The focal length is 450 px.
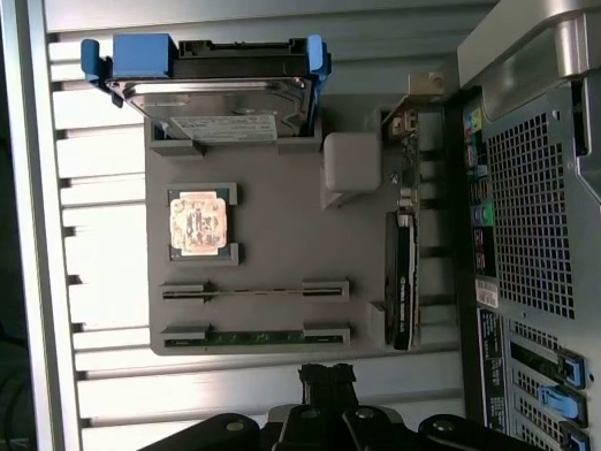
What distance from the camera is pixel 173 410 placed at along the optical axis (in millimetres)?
370

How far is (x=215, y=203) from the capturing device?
1.149 feet

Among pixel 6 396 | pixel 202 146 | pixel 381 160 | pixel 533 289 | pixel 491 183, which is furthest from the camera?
pixel 6 396

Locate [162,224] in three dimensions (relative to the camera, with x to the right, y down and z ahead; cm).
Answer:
(-11.0, 0.0, 36.2)

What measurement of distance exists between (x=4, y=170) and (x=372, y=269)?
1.174 meters

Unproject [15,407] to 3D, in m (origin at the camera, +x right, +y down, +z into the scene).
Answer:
(-0.762, 0.488, 1.187)

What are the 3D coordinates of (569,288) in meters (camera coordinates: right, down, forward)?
(0.141, 0.033, 0.235)

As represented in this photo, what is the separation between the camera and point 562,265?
0.242 meters

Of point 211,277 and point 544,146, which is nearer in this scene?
point 544,146

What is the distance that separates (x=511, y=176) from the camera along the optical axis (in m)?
0.285

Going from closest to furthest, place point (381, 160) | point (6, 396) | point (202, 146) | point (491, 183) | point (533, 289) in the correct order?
point (381, 160) → point (533, 289) → point (491, 183) → point (202, 146) → point (6, 396)

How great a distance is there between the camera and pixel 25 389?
1184 millimetres

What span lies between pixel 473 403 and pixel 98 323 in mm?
313

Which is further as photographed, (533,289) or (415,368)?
(415,368)

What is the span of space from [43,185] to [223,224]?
0.158 meters

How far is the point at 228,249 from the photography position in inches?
13.80

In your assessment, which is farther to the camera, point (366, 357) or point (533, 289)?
point (366, 357)

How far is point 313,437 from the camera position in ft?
0.302

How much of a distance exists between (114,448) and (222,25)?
36.1 cm

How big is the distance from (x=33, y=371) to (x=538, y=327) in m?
0.381

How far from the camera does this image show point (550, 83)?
23.2 cm

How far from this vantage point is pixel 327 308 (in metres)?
0.362

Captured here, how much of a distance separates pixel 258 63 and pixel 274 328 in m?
0.215
